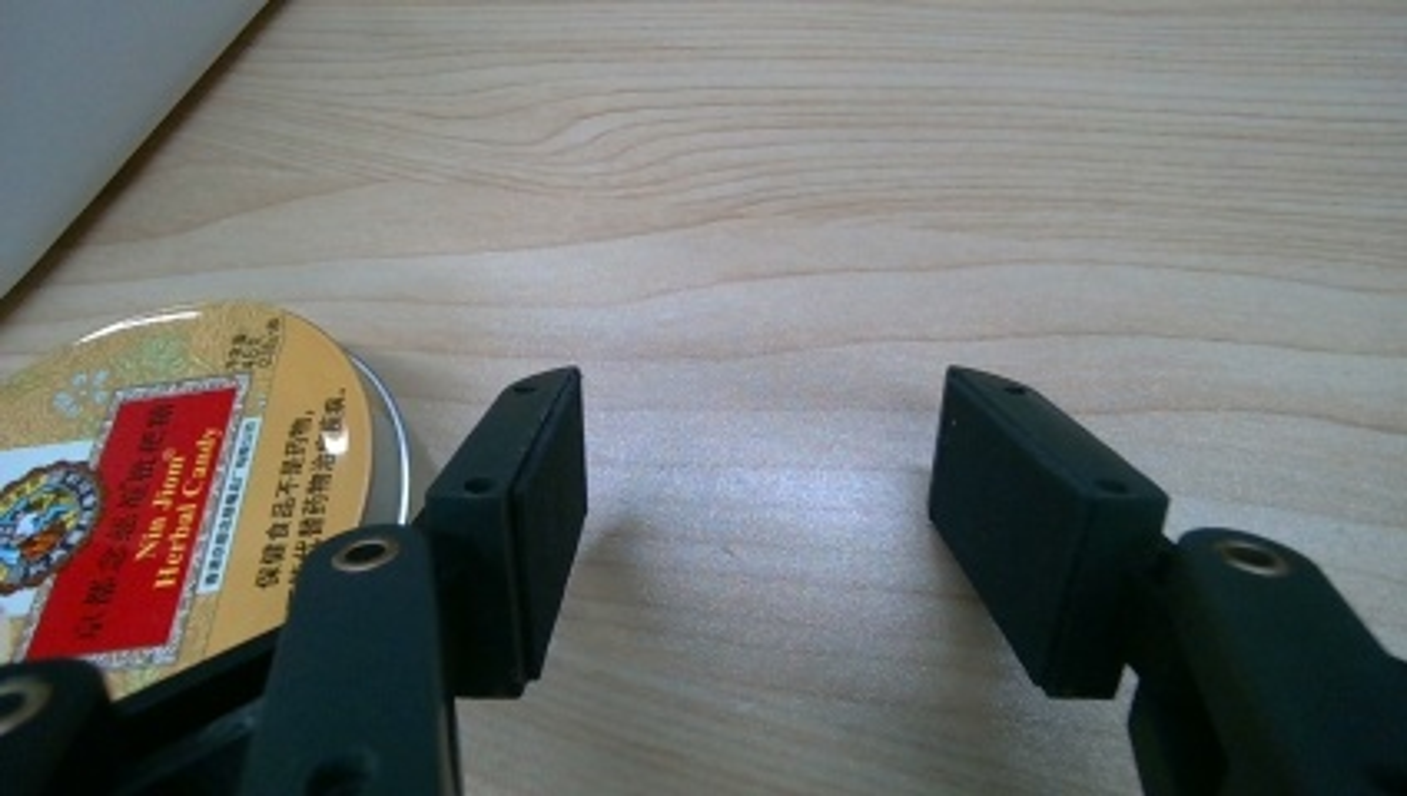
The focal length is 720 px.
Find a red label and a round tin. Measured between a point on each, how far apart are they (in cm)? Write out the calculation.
Red label: pixel (121, 588), depth ≈ 9.1 cm
Round tin: pixel (204, 432), depth ≈ 10.2 cm
Offset across the image ≈ 1.9 cm
Depth offset = 10.2 - 9.1 = 1.1 cm
Straight-line distance = √(offset across the image² + depth offset²) = √(1.9² + 1.1²) = 2.2 cm
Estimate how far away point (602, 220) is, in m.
0.147
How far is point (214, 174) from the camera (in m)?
0.167
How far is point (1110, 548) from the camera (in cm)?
6.6
